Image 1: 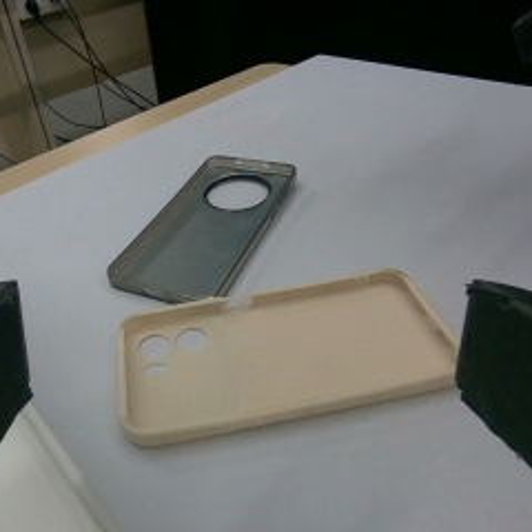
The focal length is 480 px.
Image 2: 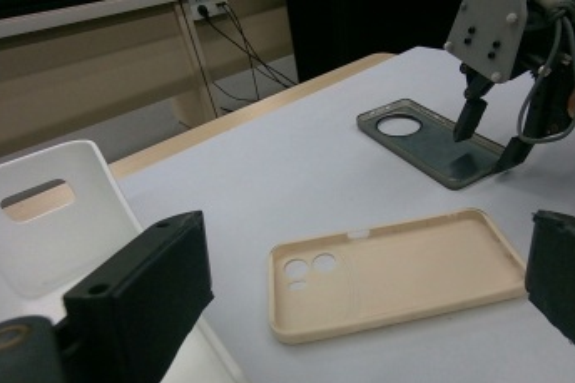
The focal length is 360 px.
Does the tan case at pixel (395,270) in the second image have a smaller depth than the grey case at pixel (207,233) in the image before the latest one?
yes
